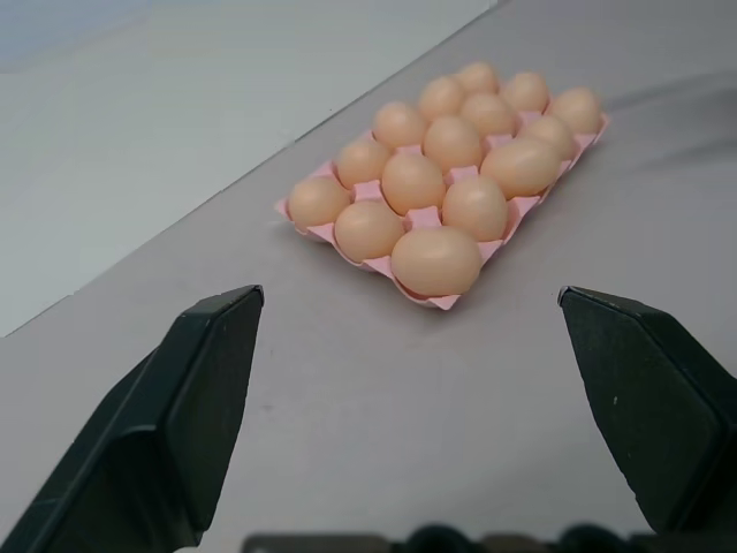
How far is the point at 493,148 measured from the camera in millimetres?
307

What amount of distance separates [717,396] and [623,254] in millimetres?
250

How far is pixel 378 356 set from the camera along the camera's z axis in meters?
0.25

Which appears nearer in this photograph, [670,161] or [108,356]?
[108,356]

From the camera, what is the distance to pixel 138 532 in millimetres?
61

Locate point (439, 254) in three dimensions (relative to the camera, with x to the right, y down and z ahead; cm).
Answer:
(3.7, -1.3, 24.0)

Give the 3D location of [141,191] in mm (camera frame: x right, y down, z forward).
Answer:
(-182, -69, 359)

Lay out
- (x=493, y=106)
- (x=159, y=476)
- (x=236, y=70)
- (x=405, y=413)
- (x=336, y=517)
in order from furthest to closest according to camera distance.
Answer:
1. (x=236, y=70)
2. (x=493, y=106)
3. (x=405, y=413)
4. (x=336, y=517)
5. (x=159, y=476)

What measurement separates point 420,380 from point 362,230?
8.8 cm

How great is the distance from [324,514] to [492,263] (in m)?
0.18

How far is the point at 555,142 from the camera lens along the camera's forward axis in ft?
0.96

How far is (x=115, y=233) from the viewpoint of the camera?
1.080ft

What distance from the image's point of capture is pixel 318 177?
11.42 inches

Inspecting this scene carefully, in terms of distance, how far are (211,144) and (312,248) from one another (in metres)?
0.16

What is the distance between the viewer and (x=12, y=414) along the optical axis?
240 millimetres

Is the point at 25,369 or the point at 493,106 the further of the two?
the point at 493,106

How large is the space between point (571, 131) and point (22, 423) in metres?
0.38

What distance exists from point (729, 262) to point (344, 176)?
0.797 ft

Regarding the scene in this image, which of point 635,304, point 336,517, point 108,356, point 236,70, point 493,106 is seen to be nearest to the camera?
point 635,304

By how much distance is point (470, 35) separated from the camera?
0.50 metres

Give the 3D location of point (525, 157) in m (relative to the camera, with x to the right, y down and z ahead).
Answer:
(0.095, -0.073, 0.274)

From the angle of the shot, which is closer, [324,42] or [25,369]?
[25,369]

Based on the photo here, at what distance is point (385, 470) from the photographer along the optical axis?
207 mm
